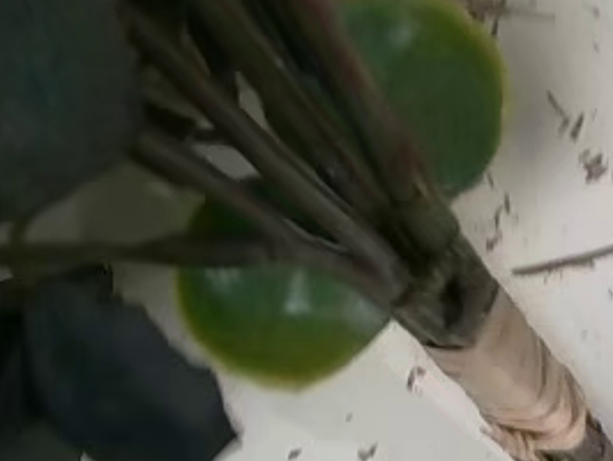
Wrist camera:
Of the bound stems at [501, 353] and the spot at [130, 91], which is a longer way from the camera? bound stems at [501, 353]
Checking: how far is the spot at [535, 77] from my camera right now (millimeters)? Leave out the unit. 133
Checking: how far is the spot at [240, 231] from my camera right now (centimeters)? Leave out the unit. 9.1
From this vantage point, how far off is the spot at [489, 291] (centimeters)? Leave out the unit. 10.6
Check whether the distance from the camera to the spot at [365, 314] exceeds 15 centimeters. No.
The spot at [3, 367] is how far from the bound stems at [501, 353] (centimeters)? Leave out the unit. 5.9
